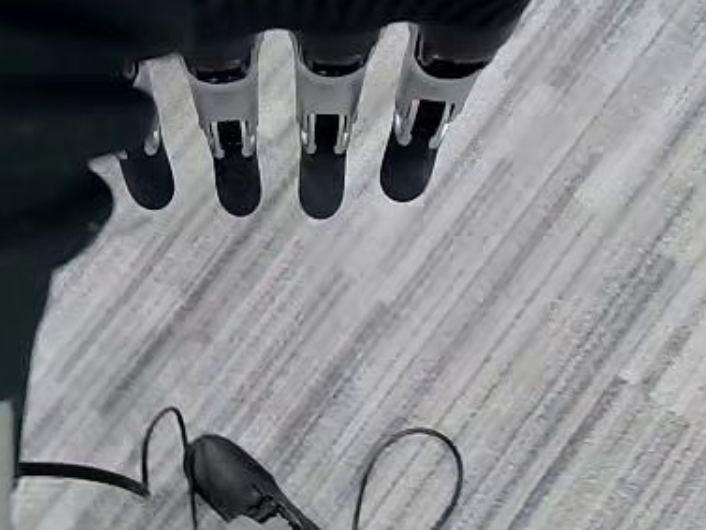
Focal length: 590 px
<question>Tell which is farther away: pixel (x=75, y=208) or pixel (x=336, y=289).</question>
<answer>pixel (x=336, y=289)</answer>
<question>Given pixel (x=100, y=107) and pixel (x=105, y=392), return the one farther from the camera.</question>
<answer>pixel (x=105, y=392)</answer>
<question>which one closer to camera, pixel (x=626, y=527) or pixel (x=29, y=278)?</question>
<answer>pixel (x=29, y=278)</answer>
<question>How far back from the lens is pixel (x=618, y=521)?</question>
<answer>56.3 centimeters</answer>
